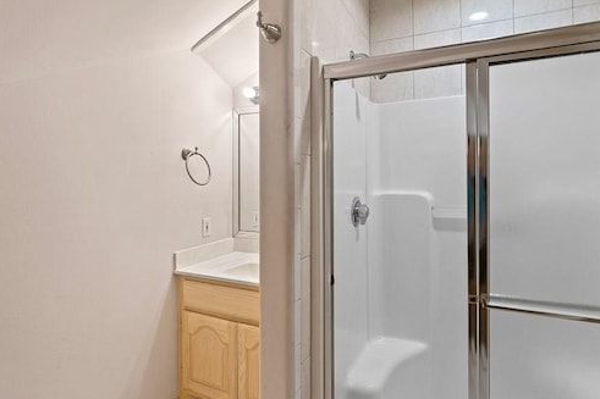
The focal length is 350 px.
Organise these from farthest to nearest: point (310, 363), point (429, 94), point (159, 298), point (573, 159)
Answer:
1. point (159, 298)
2. point (429, 94)
3. point (310, 363)
4. point (573, 159)

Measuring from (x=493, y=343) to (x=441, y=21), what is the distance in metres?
1.64

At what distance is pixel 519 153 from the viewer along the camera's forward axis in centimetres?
106

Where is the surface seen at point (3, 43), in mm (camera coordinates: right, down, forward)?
(-945, -505, 1170)

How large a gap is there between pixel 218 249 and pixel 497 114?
1857 mm

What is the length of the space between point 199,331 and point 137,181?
0.89 meters

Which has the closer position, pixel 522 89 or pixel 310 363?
pixel 522 89

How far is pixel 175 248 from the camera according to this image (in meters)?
2.09

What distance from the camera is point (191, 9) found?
61.9 inches

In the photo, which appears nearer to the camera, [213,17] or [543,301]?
[543,301]

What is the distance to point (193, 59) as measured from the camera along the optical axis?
7.03 feet

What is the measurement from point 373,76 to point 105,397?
187 centimetres

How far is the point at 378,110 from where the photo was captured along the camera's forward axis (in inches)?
66.2

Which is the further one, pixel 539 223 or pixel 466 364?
pixel 466 364

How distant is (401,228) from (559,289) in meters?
0.81

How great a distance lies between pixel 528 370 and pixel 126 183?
1878 millimetres

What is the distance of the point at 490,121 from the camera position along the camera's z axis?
3.46 feet

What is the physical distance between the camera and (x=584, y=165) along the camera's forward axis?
1.00 metres

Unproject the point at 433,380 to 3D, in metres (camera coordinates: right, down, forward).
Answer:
(0.63, 0.84, 1.64)

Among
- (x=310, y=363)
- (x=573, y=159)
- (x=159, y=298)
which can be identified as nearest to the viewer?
(x=573, y=159)

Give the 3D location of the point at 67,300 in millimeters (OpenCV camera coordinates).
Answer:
(-984, 428, 1602)

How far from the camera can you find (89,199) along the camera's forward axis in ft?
5.47

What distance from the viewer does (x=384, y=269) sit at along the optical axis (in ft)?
5.85
